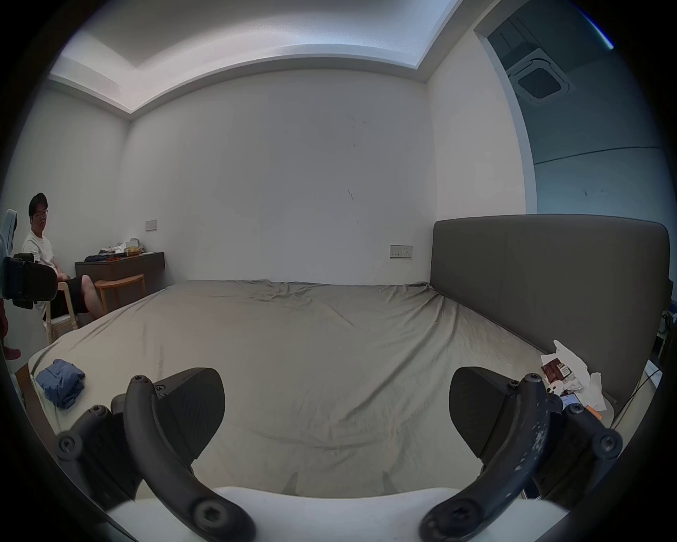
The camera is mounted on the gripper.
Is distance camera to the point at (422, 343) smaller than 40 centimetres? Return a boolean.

false

